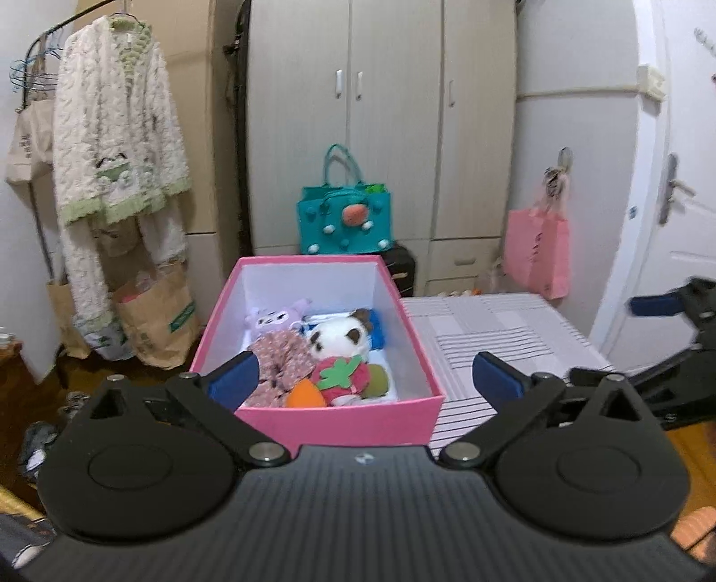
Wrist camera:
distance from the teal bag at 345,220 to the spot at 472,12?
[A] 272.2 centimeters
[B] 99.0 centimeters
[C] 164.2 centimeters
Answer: B
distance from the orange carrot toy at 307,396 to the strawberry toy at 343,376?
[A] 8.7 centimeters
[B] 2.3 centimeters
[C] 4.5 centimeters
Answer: C
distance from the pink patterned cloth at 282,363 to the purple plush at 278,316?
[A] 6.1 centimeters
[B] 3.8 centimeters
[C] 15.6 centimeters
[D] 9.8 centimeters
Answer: D
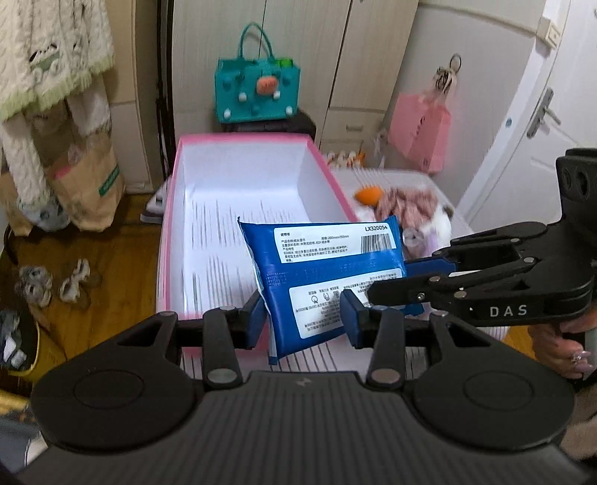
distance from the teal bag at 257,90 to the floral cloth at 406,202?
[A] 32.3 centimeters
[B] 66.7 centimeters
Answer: B
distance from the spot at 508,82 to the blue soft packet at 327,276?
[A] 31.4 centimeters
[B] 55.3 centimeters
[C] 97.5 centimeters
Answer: C
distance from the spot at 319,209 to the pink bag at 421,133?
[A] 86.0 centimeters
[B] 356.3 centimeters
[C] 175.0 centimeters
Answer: A
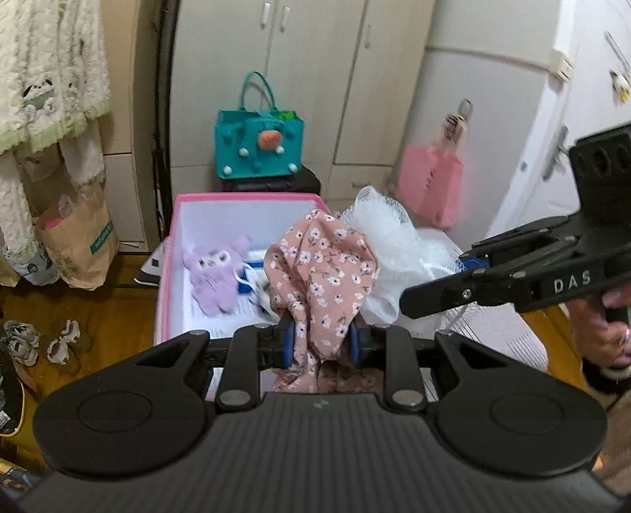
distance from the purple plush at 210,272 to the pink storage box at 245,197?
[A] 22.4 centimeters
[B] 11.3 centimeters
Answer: B
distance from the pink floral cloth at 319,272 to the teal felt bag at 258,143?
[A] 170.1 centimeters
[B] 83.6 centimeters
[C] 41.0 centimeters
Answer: B
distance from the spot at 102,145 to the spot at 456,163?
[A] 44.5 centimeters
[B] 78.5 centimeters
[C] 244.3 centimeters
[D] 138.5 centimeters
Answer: D
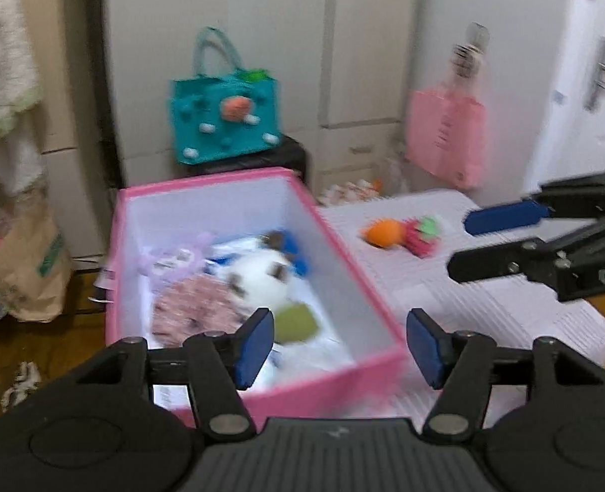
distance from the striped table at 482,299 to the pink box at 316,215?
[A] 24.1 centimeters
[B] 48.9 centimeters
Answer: A
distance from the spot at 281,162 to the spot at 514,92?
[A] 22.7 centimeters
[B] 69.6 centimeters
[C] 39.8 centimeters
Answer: B
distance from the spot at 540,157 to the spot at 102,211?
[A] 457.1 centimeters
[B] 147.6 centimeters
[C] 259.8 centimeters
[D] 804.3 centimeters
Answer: B
